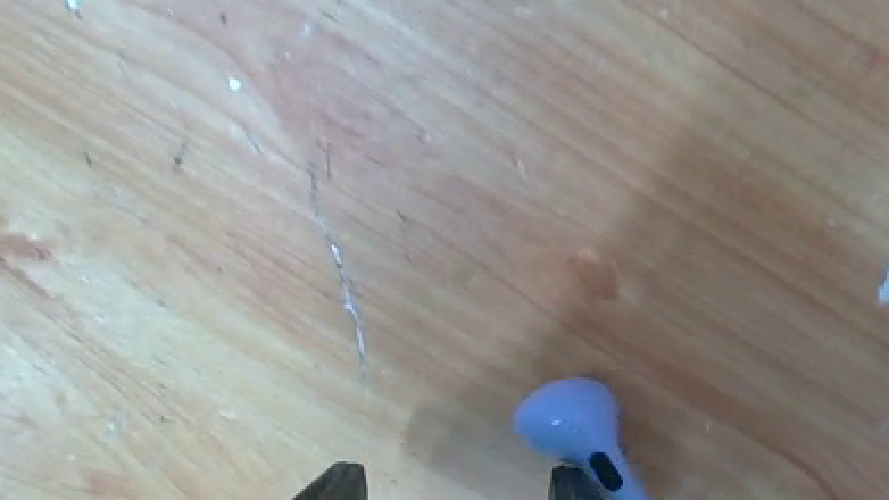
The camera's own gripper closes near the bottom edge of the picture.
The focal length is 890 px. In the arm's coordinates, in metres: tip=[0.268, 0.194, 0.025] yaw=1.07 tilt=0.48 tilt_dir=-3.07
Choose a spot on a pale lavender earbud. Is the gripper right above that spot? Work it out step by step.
Pale lavender earbud: pixel (569, 419)
Spot straight below the gripper: (475, 454)
Gap right in the image ≈ 0.018 m
Gap up in the image ≈ 0.013 m
Image right, in the arm's axes = (cos(yaw), sin(yaw)) = (cos(1.07), sin(1.07)) = (0.480, 0.877)
Image up, in the arm's axes = (-sin(yaw), cos(yaw)) = (-0.877, 0.480)
Move = gap right × image right + gap up × image up = 0.018 × (0.480, 0.877) + 0.013 × (-0.877, 0.480) = (-0.003, 0.022) m
Target = tip + move = (0.268, 0.194) + (-0.003, 0.022) = (0.265, 0.216) m
Distance to move = √((-0.003)² + 0.022²) = 0.022 m
Lined up (within 0.02 m)? 0.022 ≥ 0.02, so no
